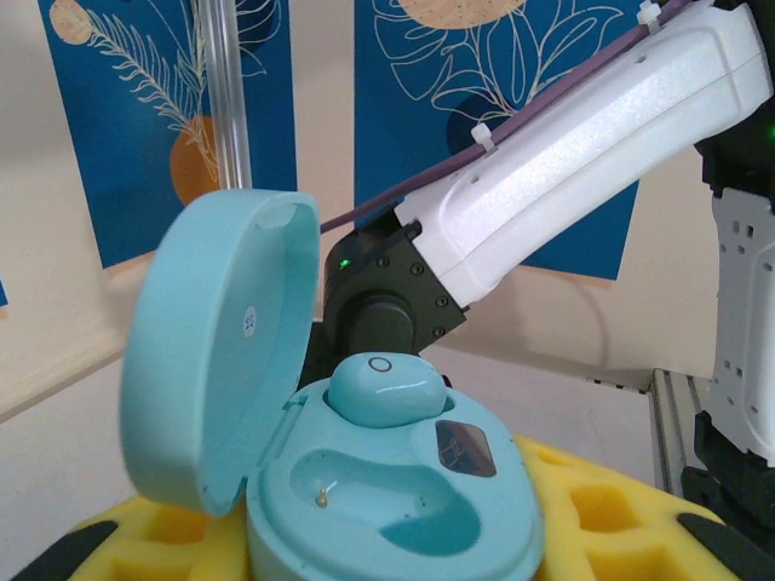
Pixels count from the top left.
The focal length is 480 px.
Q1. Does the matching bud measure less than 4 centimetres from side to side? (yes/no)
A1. Yes.

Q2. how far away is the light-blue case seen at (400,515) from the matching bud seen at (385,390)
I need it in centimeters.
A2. Somewhere around 2.0 centimetres.

